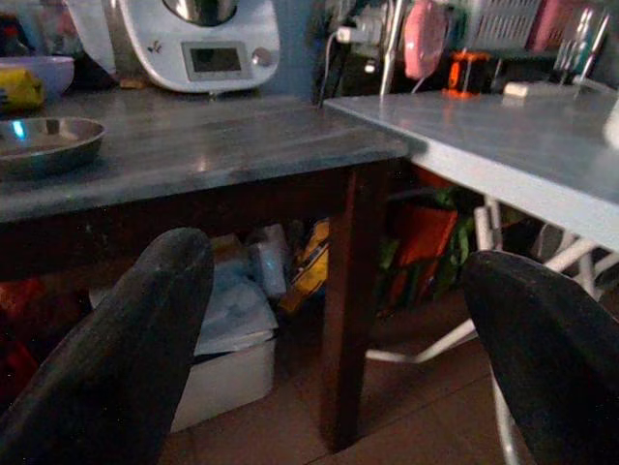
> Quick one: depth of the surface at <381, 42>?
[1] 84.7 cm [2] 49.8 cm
1
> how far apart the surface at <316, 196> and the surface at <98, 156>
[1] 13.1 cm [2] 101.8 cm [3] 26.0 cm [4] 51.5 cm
3
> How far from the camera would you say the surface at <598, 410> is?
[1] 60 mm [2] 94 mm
1
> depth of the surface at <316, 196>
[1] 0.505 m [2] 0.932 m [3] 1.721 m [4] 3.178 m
1
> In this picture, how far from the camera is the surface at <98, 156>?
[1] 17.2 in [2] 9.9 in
1
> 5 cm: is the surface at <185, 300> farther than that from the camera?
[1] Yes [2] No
1
